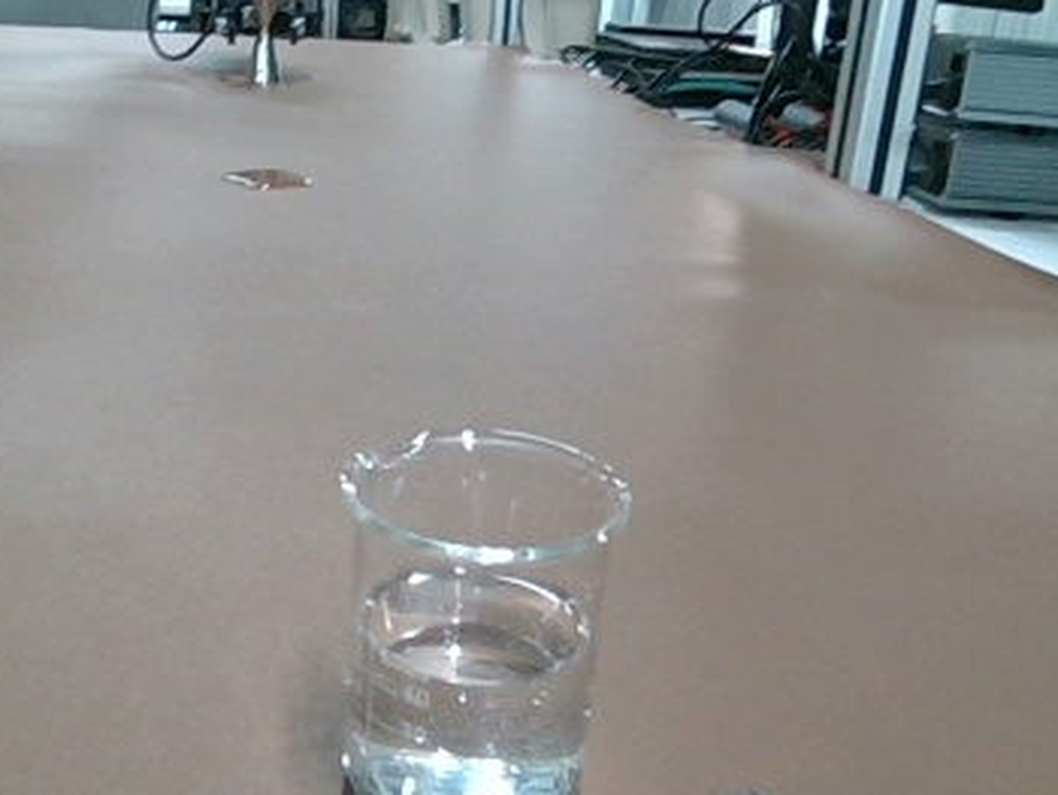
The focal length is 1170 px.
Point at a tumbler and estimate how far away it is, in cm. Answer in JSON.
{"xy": [482, 642], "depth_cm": 19.1}
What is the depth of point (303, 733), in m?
0.230
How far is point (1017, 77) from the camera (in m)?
0.823
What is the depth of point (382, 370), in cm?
43.1
